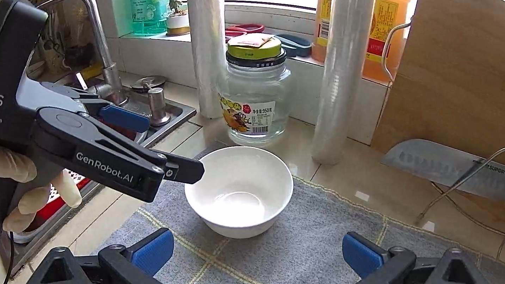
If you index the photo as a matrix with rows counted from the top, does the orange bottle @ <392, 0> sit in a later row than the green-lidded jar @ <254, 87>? no
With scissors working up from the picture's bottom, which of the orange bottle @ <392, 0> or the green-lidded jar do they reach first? the green-lidded jar
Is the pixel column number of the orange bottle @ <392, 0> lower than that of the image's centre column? no
